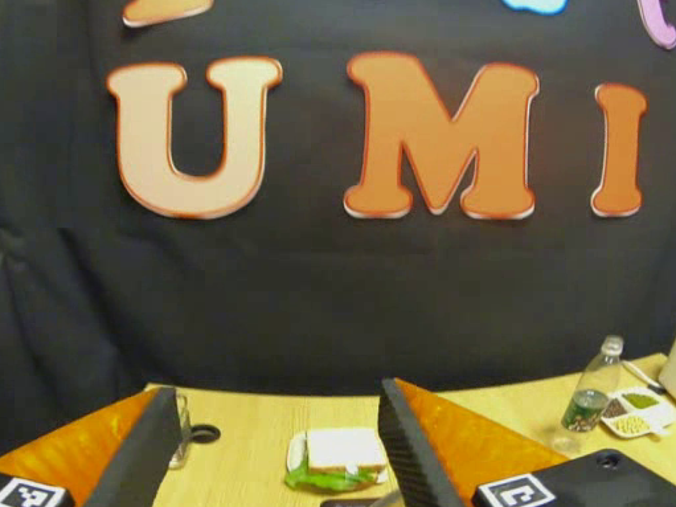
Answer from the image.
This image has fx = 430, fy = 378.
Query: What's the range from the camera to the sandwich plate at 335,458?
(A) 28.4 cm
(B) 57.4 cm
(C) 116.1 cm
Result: (B) 57.4 cm
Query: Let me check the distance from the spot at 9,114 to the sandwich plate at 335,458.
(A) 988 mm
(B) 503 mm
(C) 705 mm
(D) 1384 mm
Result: (A) 988 mm
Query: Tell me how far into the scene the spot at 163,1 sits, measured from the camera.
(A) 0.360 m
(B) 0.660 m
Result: (B) 0.660 m
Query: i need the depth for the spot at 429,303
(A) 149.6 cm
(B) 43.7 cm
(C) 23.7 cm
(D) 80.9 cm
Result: (D) 80.9 cm
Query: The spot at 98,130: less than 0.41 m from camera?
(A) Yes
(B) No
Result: (B) No
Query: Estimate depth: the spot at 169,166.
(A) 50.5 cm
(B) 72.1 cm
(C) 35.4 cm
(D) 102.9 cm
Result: (B) 72.1 cm
